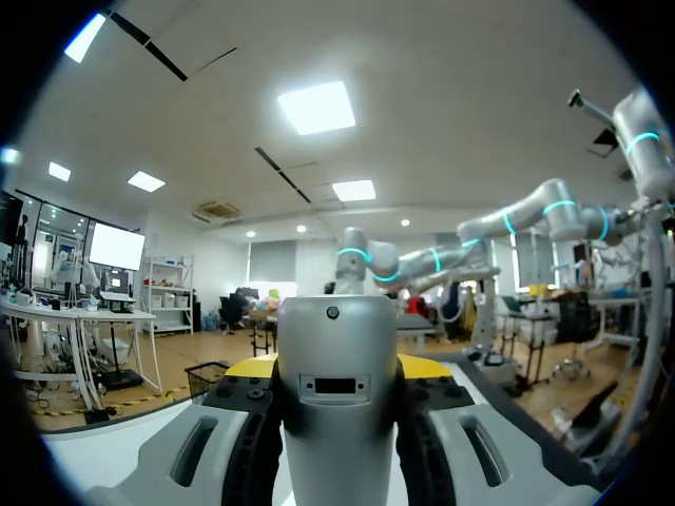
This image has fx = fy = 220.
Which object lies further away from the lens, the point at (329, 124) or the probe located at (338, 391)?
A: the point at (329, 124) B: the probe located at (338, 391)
A: the point at (329, 124)
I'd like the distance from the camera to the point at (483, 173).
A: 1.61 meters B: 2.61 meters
B: 2.61 meters
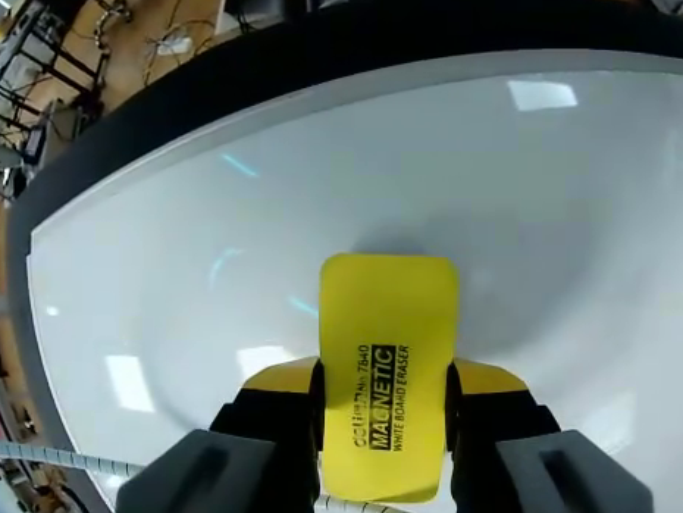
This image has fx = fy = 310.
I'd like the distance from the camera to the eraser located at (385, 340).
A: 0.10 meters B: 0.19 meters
A: 0.10 meters
